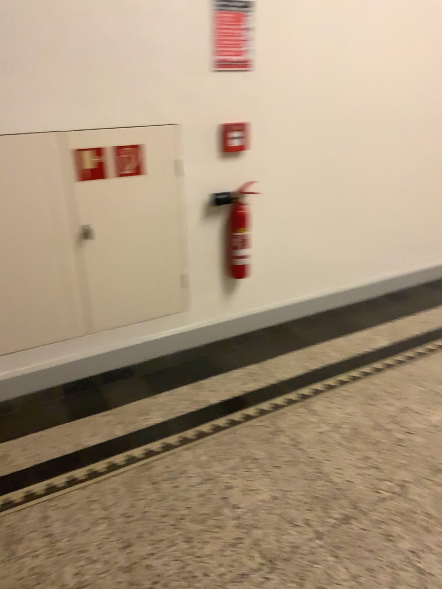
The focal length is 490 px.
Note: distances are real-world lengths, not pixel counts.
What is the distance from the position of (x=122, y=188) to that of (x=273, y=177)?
0.81 meters

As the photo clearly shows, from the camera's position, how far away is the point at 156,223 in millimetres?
2416

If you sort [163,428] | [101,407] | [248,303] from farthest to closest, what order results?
1. [248,303]
2. [101,407]
3. [163,428]

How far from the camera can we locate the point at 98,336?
8.22 feet

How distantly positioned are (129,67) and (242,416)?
5.29 feet

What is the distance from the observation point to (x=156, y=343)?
8.68ft

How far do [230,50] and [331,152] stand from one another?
79cm

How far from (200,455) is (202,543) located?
41 cm

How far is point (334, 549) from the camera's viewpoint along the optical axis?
1.61m

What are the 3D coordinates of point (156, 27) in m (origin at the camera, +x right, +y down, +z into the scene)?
(-0.27, -1.11, 2.09)

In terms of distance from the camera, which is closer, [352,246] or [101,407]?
[101,407]

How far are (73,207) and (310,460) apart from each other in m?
1.49

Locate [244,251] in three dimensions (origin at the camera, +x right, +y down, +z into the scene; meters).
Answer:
(0.13, -0.20, 2.68)

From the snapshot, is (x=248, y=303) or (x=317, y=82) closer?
(x=317, y=82)

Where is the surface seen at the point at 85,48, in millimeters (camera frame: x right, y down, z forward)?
(-550, -978, 2006)

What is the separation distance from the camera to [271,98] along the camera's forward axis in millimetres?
2422

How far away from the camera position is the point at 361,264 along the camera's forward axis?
3068 mm

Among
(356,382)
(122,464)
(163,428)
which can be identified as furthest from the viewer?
(356,382)

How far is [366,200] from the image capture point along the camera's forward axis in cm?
290

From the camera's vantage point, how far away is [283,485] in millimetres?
1858

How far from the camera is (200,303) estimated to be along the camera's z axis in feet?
8.81

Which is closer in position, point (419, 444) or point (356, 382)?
point (419, 444)

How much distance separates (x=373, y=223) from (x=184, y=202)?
4.06 ft
